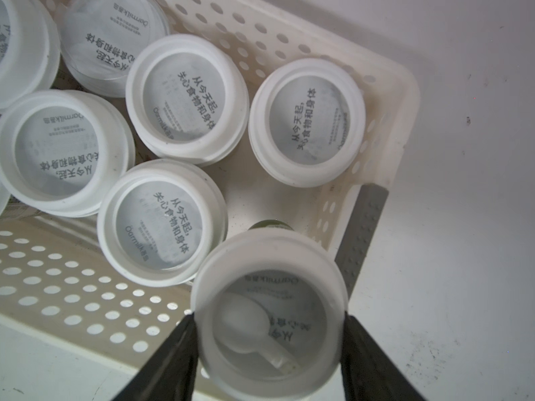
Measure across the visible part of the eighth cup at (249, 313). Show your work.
True size ≈ 5.7 cm
Opposite edges: (193, 313), (345, 313)
Apparent size = 345 - 193 = 152 px
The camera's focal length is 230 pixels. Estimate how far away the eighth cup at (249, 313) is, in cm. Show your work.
Depth = focal length × true size / apparent size = 230 × 5.7 / 152 = 8.6 cm
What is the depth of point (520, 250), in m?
0.219
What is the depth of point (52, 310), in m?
0.142
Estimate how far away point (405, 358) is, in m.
0.217
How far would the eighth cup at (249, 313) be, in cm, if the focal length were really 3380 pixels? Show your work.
Depth = focal length × true size / apparent size = 3380 × 5.7 / 152 = 126.8 cm
